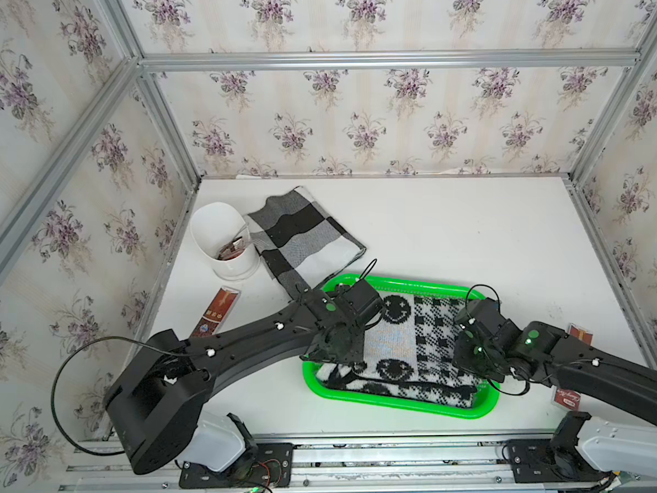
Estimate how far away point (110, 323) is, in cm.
87.5
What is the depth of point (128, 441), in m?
0.425
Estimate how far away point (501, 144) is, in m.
1.206
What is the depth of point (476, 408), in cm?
74.8
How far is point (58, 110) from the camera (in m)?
0.734
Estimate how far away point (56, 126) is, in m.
0.740
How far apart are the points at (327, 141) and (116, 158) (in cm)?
53.0
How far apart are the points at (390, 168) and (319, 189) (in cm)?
23.3
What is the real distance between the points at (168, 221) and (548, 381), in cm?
102.2
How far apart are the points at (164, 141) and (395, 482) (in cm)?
100.3
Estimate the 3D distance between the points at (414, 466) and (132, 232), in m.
0.814
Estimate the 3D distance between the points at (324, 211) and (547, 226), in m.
0.627
